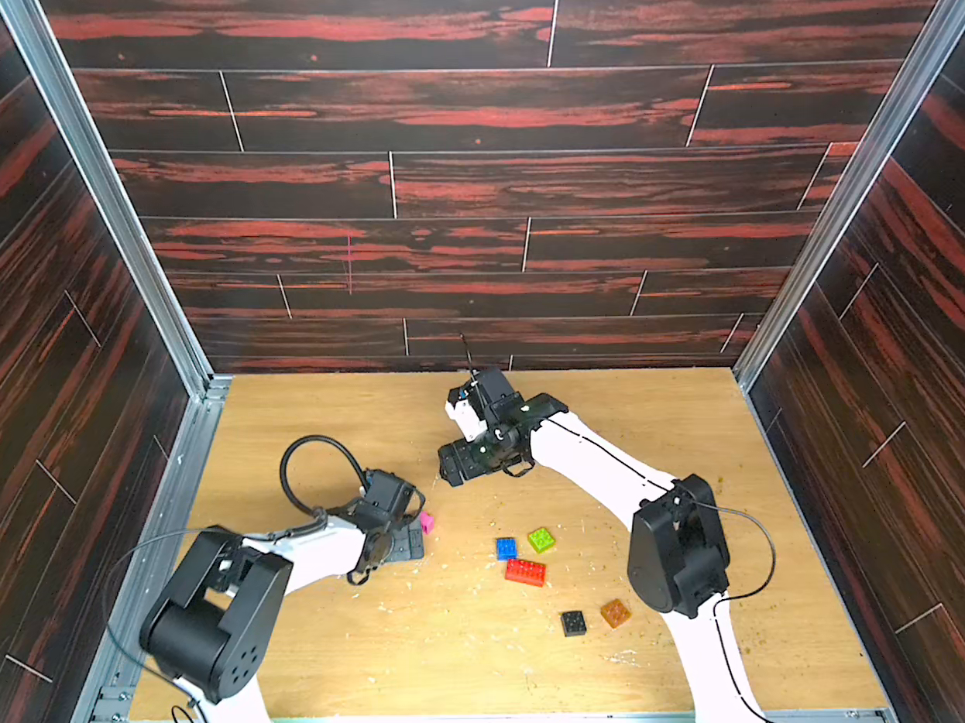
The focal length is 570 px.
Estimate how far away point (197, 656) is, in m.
0.473
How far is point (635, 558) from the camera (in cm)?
59.7
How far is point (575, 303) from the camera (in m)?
1.094
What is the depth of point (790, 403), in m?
1.093
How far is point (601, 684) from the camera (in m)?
0.842
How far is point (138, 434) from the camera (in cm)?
103.3
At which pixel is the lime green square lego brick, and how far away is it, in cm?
(540, 539), 96.9 cm
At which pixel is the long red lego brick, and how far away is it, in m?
(523, 571), 0.933 m
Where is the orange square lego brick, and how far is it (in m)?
(613, 612), 0.890 m
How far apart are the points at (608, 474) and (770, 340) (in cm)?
74.5
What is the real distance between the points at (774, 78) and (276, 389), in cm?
101.6
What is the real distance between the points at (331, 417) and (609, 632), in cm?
66.9
